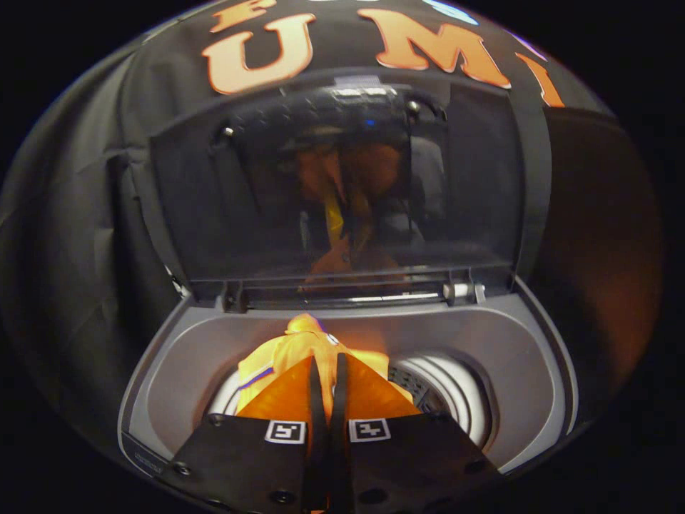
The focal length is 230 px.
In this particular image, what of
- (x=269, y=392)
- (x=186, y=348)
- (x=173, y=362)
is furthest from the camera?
(x=186, y=348)

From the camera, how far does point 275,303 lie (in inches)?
9.43

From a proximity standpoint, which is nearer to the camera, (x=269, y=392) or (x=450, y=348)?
(x=269, y=392)

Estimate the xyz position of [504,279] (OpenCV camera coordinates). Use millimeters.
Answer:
(174, 25, 207)

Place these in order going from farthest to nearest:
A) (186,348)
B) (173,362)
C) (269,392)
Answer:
1. (186,348)
2. (173,362)
3. (269,392)

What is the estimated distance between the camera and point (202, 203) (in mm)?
209

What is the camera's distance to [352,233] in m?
0.214

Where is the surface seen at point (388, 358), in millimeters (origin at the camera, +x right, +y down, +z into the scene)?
(49, 119, 218)

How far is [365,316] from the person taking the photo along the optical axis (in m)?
0.200

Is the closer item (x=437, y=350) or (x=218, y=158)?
(x=218, y=158)

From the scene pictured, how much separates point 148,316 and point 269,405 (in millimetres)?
724

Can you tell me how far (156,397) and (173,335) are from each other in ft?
0.280

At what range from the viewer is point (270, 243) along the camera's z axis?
0.226 m

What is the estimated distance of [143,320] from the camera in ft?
1.613

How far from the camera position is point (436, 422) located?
0.057 m

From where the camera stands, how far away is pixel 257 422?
0.058 meters

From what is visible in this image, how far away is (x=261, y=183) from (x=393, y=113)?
5.50 inches

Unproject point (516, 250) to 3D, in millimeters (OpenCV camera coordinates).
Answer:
(186, -11, 198)

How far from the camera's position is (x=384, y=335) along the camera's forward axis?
0.684 feet

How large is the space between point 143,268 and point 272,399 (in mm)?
689

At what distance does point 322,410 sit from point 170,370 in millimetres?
191

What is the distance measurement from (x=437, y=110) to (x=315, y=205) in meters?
0.154
